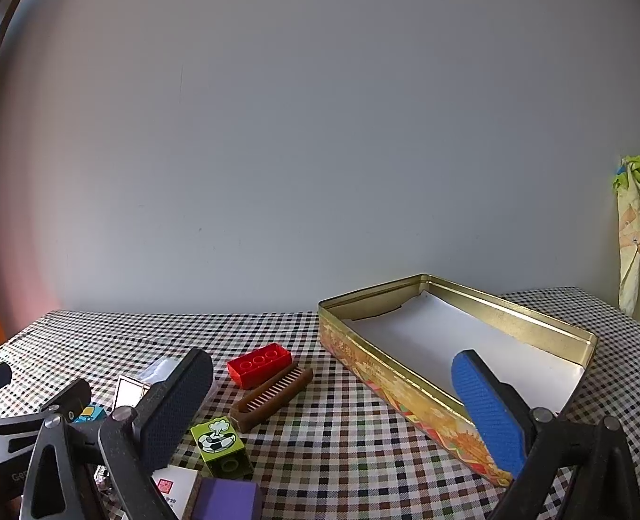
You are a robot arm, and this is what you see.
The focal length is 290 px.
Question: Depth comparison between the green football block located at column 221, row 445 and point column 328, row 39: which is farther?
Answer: Point column 328, row 39.

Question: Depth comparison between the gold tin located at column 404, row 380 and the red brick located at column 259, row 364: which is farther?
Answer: The red brick.

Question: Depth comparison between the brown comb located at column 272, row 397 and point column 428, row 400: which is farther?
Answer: The brown comb located at column 272, row 397.

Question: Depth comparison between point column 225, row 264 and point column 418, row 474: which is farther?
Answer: Point column 225, row 264.

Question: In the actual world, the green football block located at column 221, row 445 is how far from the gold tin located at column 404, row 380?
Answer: 14.3 centimetres.

